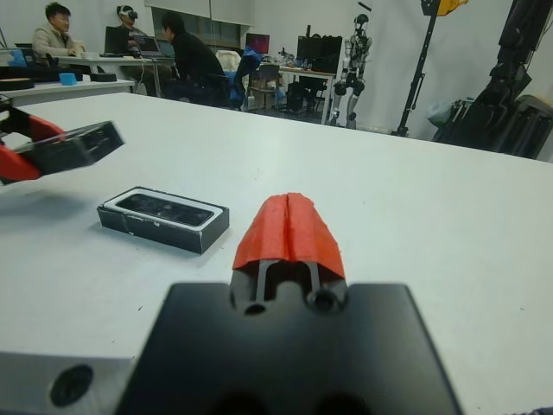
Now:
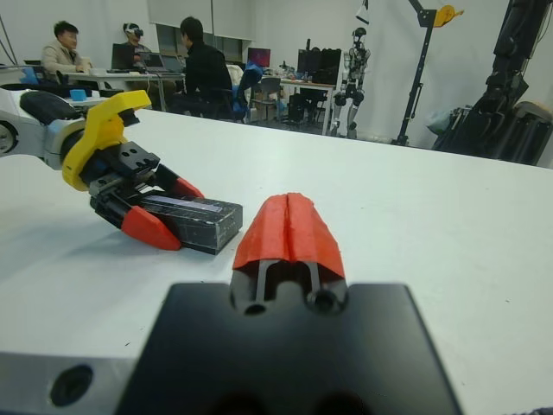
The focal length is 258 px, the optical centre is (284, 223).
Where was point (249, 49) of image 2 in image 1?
[247, 35]
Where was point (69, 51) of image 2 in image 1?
[61, 34]
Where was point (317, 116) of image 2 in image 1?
[316, 105]
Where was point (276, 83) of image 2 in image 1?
[274, 70]
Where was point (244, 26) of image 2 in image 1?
[244, 10]
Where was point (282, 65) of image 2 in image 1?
[282, 52]
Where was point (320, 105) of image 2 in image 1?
[319, 94]
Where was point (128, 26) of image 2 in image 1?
[122, 8]
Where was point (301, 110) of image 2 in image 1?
[300, 99]
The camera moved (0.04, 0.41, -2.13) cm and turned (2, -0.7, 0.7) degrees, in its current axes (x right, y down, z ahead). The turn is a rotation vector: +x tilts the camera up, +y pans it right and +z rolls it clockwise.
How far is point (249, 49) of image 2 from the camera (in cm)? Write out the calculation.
Same point in image 1: (247, 35)
Lens distortion: small
Corrected for the turn = (247, 35) rotated by (-2, 0.7, -0.7) degrees = (249, 49)
Parallax in x = 249 - 249 = 0 px, too small to triangulate
Estimated depth: about 337.5 cm
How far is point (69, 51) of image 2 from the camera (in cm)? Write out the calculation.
Same point in image 1: (61, 34)
Lens distortion: too large to triangulate
Estimated depth: about 207.7 cm
